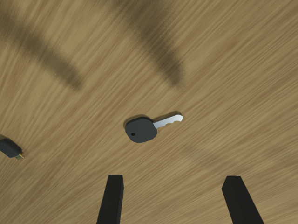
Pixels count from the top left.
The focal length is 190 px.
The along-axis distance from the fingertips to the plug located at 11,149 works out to 0.048 metres.
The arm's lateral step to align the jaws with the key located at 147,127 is 0.018 metres left.
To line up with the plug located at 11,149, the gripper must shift left.
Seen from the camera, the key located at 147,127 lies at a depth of 0.170 metres.
